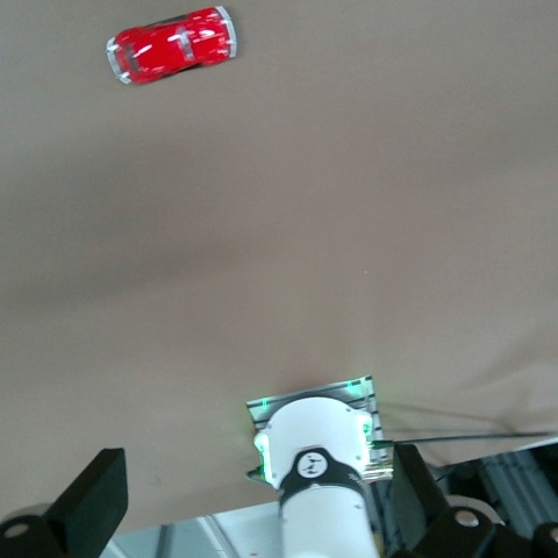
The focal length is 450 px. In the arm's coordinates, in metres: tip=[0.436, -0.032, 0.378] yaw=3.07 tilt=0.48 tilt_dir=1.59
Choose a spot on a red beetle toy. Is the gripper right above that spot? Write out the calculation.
Red beetle toy: at (149, 52)
Where the gripper would land: (261, 150)
Error right in the image ≈ -0.097 m
Error up in the image ≈ 0.100 m
Image right, in the arm's axes = (cos(yaw), sin(yaw)) = (cos(3.07), sin(3.07)) = (-0.997, 0.072)
Image up, in the arm's axes = (-sin(yaw), cos(yaw)) = (-0.072, -0.997)
Move = error right × image right + error up × image up = -0.097 × (-0.997, 0.072) + 0.100 × (-0.072, -0.997) = (0.090, -0.107) m
New position = tip + move = (0.436, -0.032) + (0.090, -0.107) = (0.526, -0.139) m
Distance to move = √(0.090² + (-0.107)²) = 0.140 m
Lined up (within 0.02 m)? 0.140 ≥ 0.02, so no
